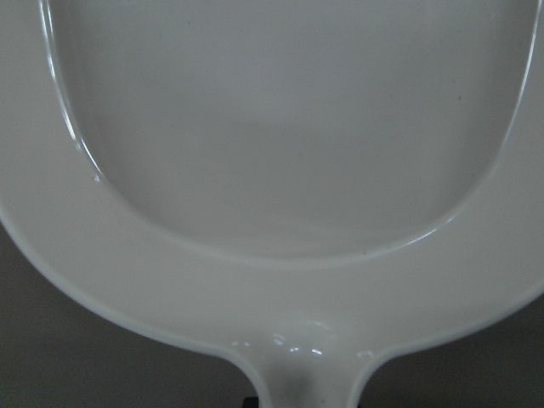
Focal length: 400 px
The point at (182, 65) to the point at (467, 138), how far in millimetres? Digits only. 141
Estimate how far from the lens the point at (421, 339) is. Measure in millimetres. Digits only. 167
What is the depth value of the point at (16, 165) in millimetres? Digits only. 171
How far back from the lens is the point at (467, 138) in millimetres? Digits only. 192
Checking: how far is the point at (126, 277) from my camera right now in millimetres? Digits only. 165
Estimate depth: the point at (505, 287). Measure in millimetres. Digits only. 175
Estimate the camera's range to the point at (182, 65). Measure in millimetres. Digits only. 186
